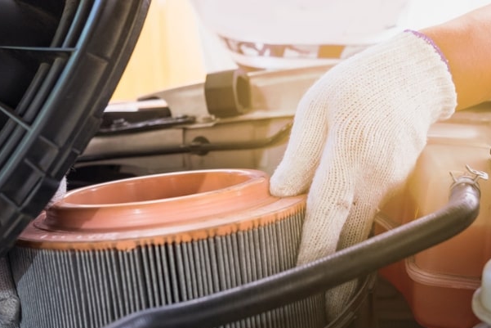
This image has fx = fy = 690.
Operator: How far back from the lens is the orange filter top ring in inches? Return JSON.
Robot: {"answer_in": 19.6}
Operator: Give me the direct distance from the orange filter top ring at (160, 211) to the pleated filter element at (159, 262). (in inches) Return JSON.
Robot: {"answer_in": 1.8}
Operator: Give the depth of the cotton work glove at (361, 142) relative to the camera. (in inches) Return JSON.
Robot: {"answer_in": 19.8}
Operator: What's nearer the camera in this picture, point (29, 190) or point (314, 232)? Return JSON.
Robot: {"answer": "point (29, 190)"}
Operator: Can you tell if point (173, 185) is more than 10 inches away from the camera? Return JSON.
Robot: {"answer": true}
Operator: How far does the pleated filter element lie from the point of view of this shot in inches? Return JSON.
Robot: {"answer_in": 18.4}
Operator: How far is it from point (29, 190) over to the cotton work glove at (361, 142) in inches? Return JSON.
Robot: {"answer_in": 9.2}
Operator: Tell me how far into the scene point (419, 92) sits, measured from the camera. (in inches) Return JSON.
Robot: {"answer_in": 20.3}
